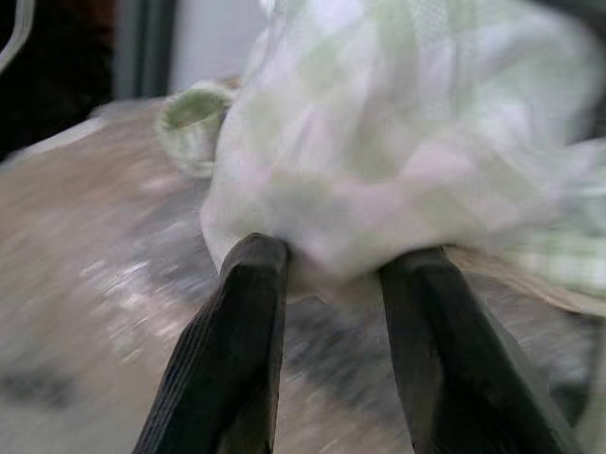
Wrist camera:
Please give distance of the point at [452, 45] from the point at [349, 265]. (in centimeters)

roughly 5.8 cm

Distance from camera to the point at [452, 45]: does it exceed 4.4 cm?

yes

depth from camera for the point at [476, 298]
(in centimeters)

roughly 7.0 cm

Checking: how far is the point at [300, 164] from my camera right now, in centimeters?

roughly 8.8 cm

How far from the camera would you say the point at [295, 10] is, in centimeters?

roughly 9.5 cm

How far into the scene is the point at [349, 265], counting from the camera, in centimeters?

roughly 8.2 cm

